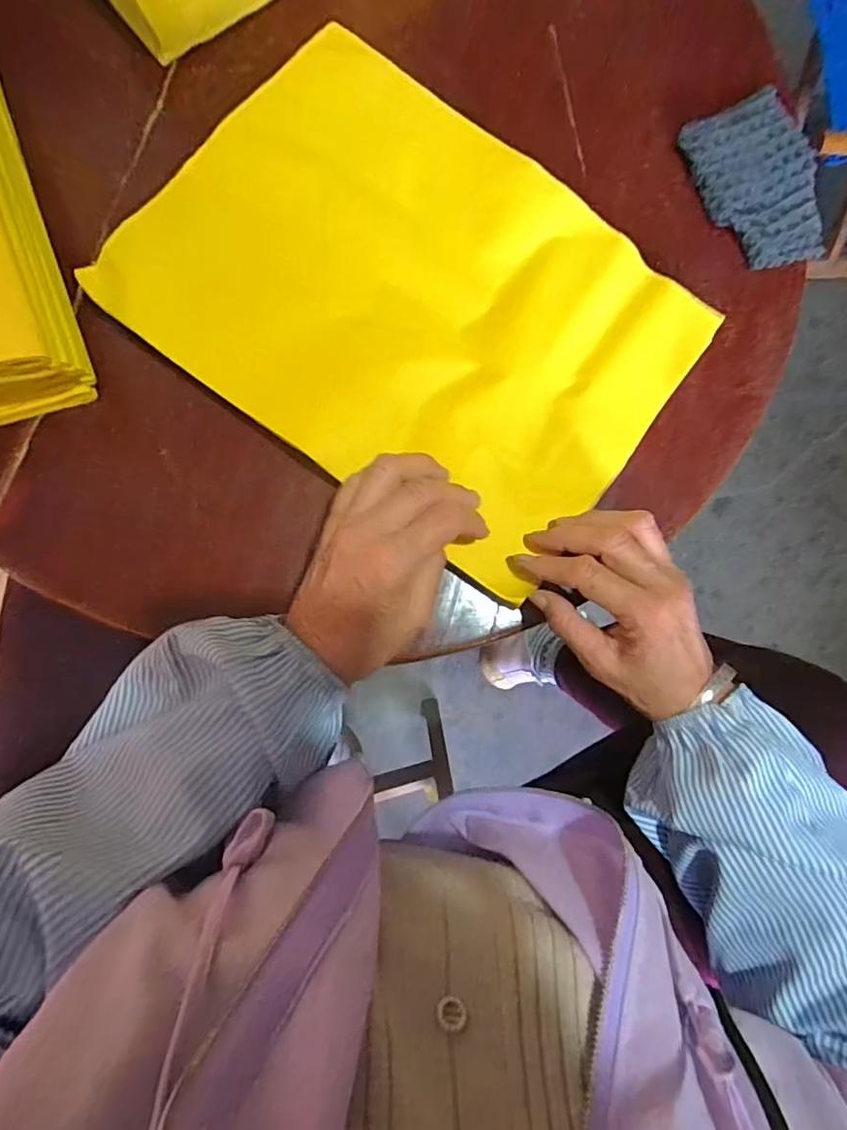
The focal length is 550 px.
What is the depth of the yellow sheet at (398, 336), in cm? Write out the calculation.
Endpoints: (197, 151), (628, 459)
True span: about 36.9 cm
Span in pixels = sqrt((628 - 197)^2 + (459 - 151)^2) = 530 px
Depth = focal length * true span / span in pixels = 550 * 36.9 / 530 = 38.3 cm
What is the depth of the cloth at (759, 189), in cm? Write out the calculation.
Endpoints: (728, 107), (799, 263)
True span: about 13.8 cm
Span in pixels = sqrt((799 - 728)^2 + (263 - 107)^2) = 171 px
Depth = focal length * true span / span in pixels = 550 * 13.8 / 171 = 44.4 cm
